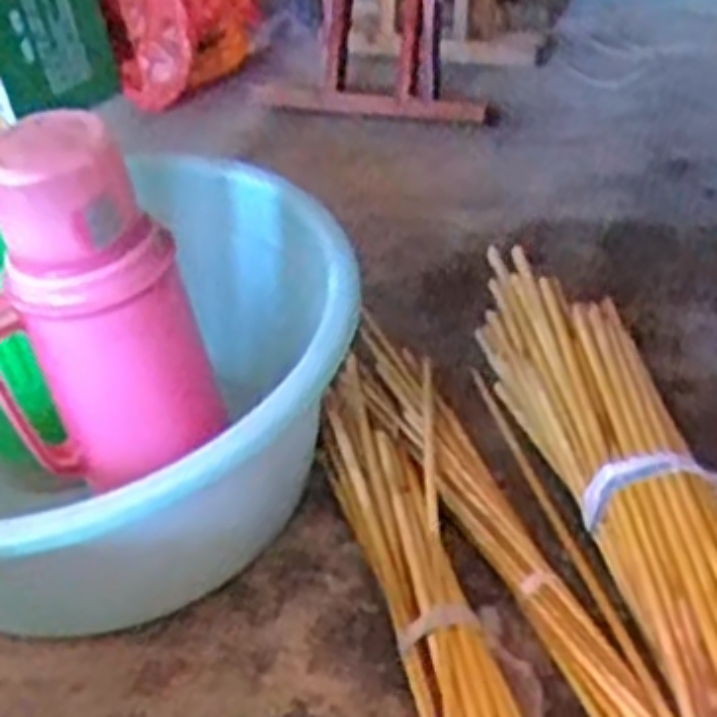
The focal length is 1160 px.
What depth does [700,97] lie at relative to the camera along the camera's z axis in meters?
1.31

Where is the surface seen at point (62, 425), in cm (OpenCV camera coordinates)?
(-21.0, 4.9, 84.5)

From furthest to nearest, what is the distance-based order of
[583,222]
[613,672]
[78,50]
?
1. [78,50]
2. [583,222]
3. [613,672]

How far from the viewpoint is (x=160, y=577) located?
2.909ft

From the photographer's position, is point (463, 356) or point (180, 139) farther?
point (180, 139)

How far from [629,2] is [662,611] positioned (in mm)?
901

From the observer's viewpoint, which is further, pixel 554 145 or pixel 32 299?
pixel 554 145

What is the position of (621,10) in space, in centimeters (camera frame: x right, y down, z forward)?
(31.9, -41.9, 143.4)

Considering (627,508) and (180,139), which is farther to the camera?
(180,139)

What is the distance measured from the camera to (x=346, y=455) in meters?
0.95

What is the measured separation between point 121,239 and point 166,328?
67 mm

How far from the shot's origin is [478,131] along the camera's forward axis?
1.32 m

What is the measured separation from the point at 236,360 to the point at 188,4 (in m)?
0.56

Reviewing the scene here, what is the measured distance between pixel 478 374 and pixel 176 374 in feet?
1.04

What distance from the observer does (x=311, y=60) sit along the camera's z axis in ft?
5.01

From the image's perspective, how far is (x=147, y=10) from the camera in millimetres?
1461

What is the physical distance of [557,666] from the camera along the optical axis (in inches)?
31.22

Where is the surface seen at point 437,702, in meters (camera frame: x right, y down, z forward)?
(0.053, 0.233, 0.772)

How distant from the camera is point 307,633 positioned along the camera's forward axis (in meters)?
0.88

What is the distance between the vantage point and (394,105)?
4.403ft

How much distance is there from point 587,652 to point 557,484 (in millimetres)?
185

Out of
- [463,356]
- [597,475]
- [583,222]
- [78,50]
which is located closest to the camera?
[597,475]

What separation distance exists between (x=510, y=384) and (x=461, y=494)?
132 millimetres
